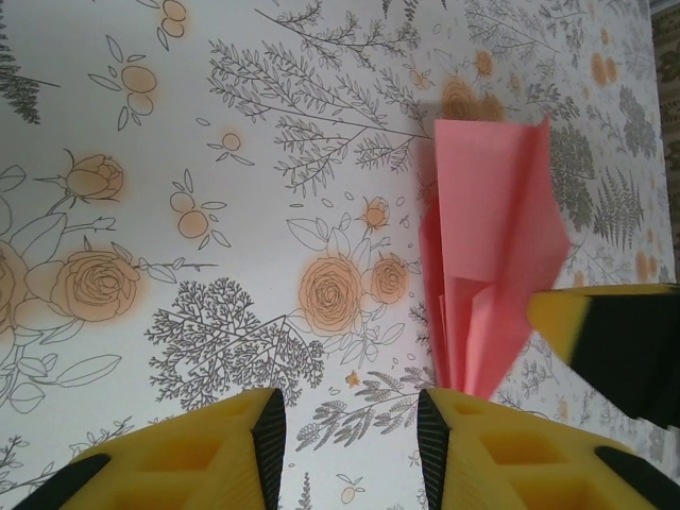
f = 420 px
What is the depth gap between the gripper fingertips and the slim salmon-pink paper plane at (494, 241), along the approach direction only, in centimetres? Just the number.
15.2
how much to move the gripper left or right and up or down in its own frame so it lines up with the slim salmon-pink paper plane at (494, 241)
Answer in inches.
right by 3.4, down by 1.0
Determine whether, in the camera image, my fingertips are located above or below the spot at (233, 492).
above
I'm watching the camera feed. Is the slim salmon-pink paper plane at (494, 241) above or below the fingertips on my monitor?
above
